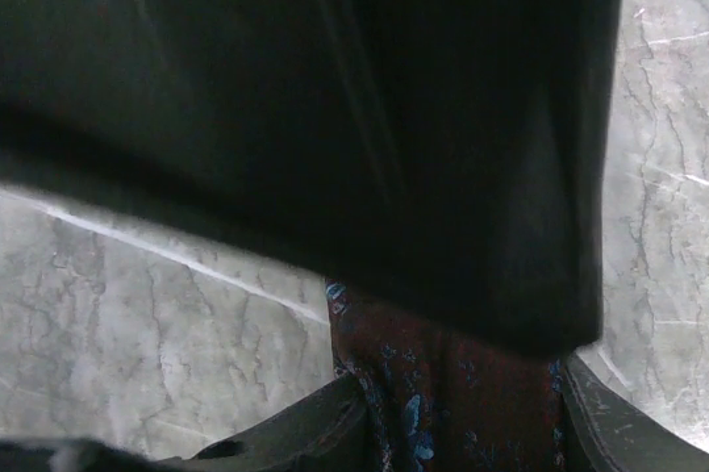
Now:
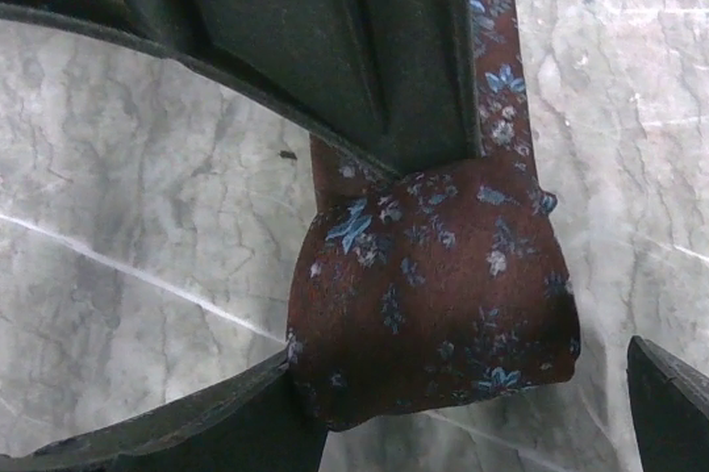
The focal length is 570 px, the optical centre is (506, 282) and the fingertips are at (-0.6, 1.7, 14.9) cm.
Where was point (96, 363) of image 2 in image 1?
[86, 331]
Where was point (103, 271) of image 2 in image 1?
[82, 235]
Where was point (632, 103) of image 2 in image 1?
[636, 19]
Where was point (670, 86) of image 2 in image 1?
out of view
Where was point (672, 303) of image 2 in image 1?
[686, 237]
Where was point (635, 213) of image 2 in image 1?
[644, 142]
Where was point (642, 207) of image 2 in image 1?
[651, 135]
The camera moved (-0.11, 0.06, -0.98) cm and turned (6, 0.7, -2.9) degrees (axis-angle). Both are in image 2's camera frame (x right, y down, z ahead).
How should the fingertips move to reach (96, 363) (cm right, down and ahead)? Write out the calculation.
In image 1: (86, 331)
Lens distortion: small
With the camera's turn undone = (86, 331) rotated by (-6, -0.7, 2.9) degrees = (66, 370)
Shift in x = 66 - 96 = -30 px
Pixels from centre = 66 - 506 = -440 px
Depth = (focal length * move right - pixels from centre * move ahead) / shift = (570 * (-0.11) - (-440) * (-0.98)) / (-30) = (-62.7 - 431.2) / (-30) = -493.9 / (-30) = 16.5 cm
Right of the camera = (x - centre x) * depth / focal length = (96 - 506) * 16.5 / 570 = -11.9 cm
Down from the camera = (y - centre y) * depth / focal length = (363 - 282) * 16.5 / 570 = 2.3 cm
Offset = (right, down, depth) - fingertips = (-11.9, 2.3, 16.5) - (-0.6, 1.7, 14.9) = (-11.3, 0.6, 1.6) cm
Would closing now pinch that exact spot? no
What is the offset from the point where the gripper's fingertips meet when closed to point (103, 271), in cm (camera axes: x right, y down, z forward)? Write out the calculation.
In image 1: (82, 235)
Lens distortion: small
With the camera's turn undone = (82, 235) rotated by (-6, -0.7, 2.9) degrees = (75, 273)
Shift in x = 75 - 103 = -28 px
Pixels from centre = 75 - 506 = -431 px
Depth = (focal length * move right - pixels from centre * move ahead) / shift = (570 * (-0.11) - (-431) * (-0.98)) / (-28) = (-62.7 - 422.38) / (-28) = -485.08 / (-28) = 17.3 cm
Right of the camera ≈ -12.4 cm
Down from the camera ≈ -0.3 cm
Offset = (right, down, depth) - fingertips = (-12.4, -0.3, 17.3) - (-0.6, 1.7, 14.9) = (-11.8, -2.0, 2.4) cm
Would closing now pinch that exact spot? no
